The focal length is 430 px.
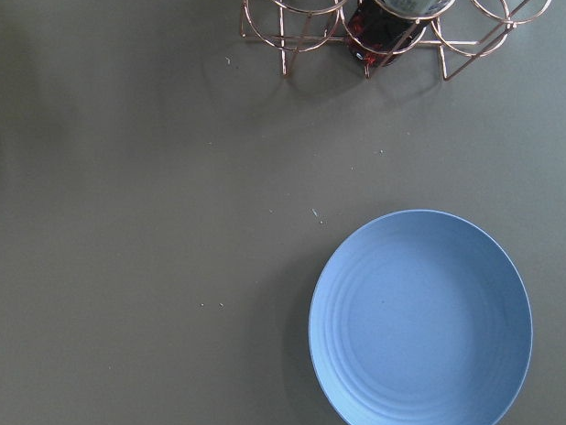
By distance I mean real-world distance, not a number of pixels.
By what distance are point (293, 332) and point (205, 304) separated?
8.7 cm

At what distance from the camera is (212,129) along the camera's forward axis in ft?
1.368

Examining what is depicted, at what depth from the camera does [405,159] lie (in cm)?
44.6

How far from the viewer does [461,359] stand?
0.419 meters

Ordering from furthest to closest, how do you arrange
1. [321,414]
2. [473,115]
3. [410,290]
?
1. [473,115]
2. [410,290]
3. [321,414]

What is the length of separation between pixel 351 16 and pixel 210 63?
15.9cm

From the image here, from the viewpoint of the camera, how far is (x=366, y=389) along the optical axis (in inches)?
15.76

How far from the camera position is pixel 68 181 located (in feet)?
1.275

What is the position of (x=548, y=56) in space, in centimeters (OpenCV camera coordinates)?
(30.6, -18.1, 49.1)

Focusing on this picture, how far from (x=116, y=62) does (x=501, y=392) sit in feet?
1.591

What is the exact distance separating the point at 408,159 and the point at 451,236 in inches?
3.56

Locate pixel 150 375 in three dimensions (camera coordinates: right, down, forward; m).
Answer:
(-0.118, 0.145, 0.378)

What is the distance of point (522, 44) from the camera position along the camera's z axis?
19.19 inches

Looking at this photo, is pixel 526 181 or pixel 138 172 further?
pixel 526 181

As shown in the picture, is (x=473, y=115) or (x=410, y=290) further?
(x=473, y=115)

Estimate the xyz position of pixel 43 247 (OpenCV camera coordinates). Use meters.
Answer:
(-0.212, 0.031, 0.378)

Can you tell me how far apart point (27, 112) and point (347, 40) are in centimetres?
31.5

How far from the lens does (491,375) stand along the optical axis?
0.412 metres

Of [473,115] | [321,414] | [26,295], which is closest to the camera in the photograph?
[26,295]

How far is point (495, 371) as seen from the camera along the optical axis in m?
0.413

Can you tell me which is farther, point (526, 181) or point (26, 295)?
point (526, 181)

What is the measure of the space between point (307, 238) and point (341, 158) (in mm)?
90

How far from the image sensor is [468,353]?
1.382 ft
